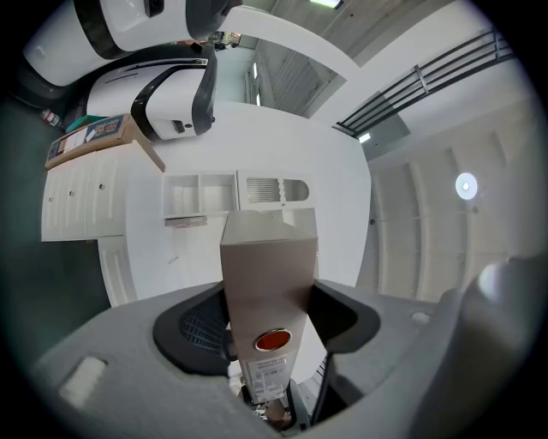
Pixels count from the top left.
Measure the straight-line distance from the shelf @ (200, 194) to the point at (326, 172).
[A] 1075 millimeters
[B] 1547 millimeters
[B]
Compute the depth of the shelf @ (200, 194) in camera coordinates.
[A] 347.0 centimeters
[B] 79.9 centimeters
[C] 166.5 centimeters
[B]
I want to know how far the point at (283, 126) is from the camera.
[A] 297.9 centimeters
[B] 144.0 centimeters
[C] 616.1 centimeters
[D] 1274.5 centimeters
[B]
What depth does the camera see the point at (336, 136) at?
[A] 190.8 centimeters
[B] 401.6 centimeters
[A]
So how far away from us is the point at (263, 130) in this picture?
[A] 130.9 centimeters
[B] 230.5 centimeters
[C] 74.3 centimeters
[A]
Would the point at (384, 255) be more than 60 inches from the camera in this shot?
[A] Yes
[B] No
[A]
